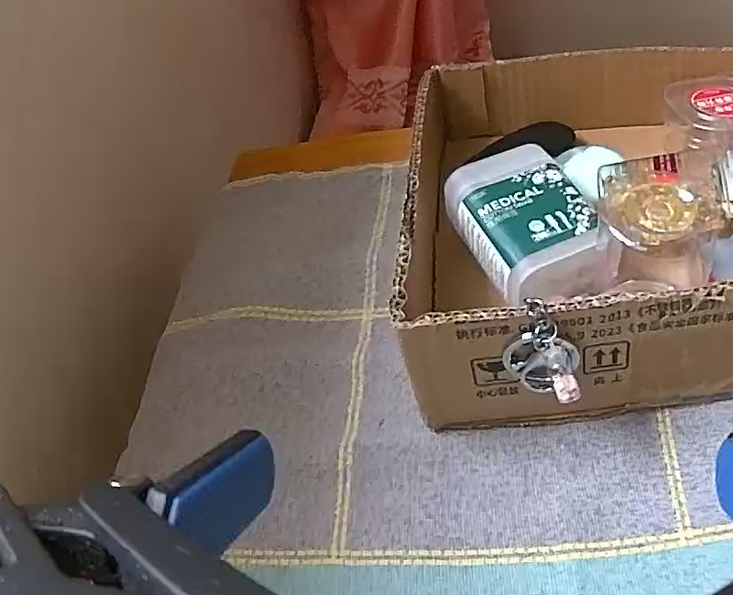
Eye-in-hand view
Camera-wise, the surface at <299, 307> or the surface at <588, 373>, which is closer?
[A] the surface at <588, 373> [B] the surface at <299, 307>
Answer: A
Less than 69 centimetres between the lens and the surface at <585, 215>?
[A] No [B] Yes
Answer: B
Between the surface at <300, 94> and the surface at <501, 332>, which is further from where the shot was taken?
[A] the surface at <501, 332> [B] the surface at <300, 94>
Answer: B
